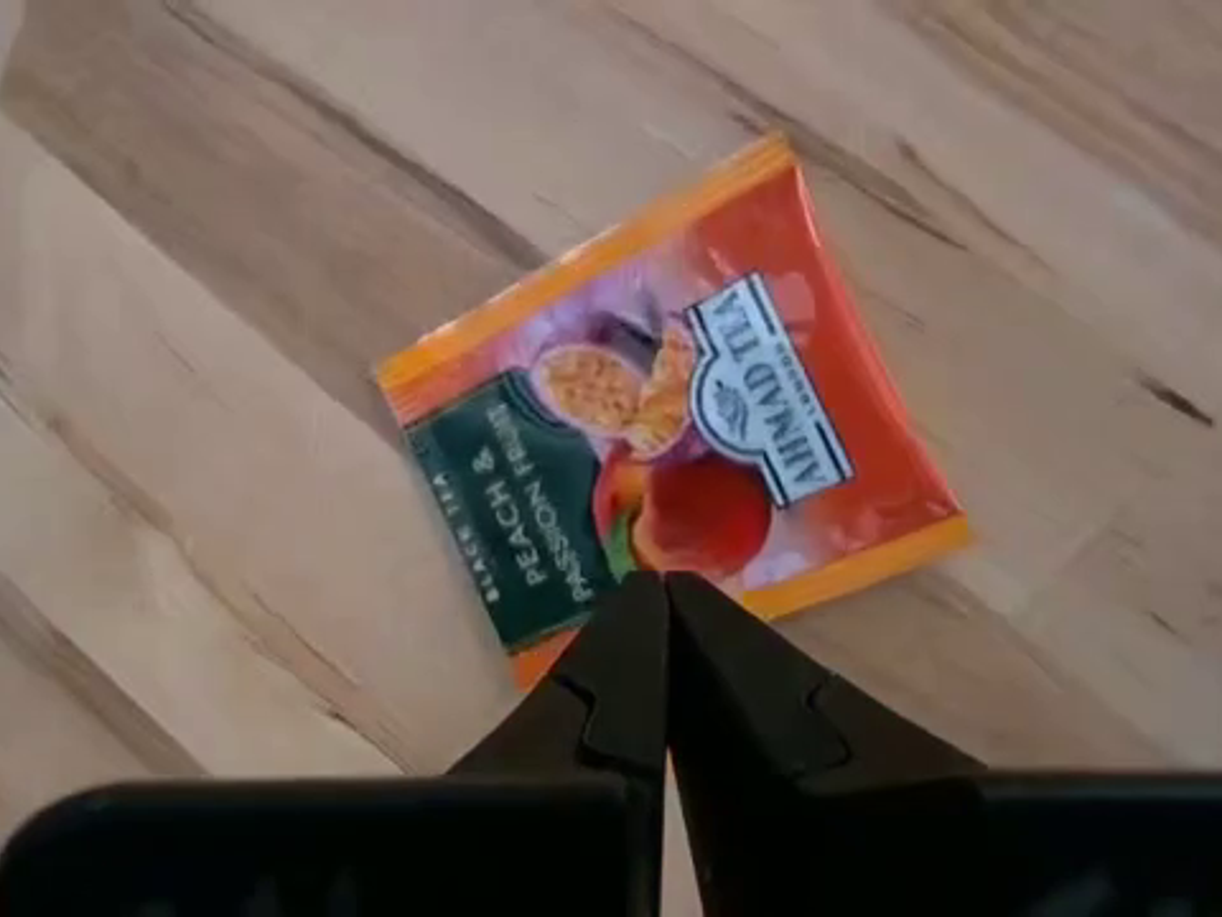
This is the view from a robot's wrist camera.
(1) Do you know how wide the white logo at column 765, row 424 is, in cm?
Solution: 1.8 centimeters
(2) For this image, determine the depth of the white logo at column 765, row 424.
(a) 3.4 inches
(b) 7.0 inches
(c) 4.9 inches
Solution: c
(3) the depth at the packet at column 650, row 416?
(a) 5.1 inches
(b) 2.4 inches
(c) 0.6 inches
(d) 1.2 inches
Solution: a
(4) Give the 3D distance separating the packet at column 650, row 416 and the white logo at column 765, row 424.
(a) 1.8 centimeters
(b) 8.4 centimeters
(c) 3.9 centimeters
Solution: a
